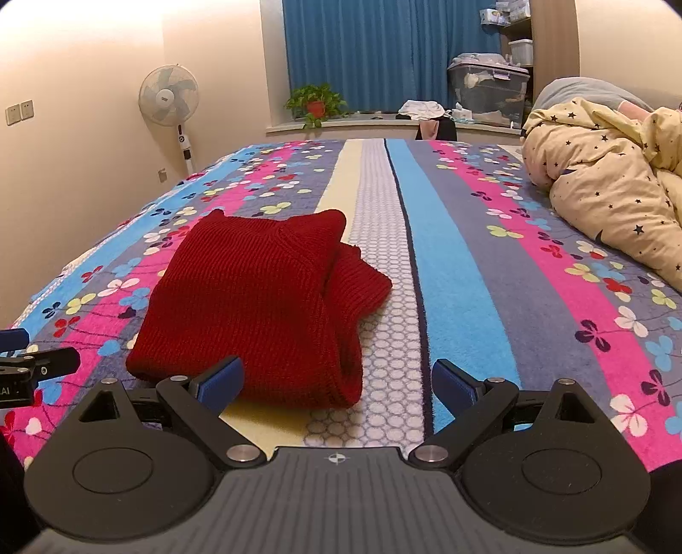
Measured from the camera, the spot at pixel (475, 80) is 169.3 cm away.
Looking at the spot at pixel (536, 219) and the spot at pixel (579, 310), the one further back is the spot at pixel (536, 219).
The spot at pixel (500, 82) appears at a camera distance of 164.9 cm.
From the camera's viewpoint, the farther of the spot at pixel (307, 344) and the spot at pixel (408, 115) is the spot at pixel (408, 115).
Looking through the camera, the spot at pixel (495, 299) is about 40.4 cm away.
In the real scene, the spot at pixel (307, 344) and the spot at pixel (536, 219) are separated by 68.8 cm, point to point.
